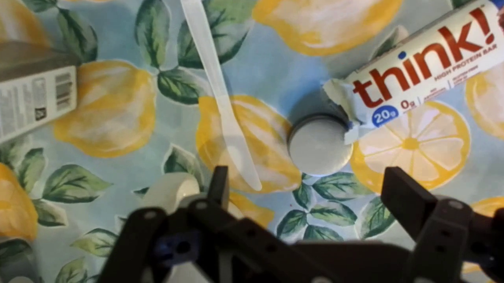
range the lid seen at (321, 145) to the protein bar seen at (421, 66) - 7.3 cm
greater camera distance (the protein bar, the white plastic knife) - the white plastic knife
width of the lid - 3.9 cm
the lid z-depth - 19.5 cm
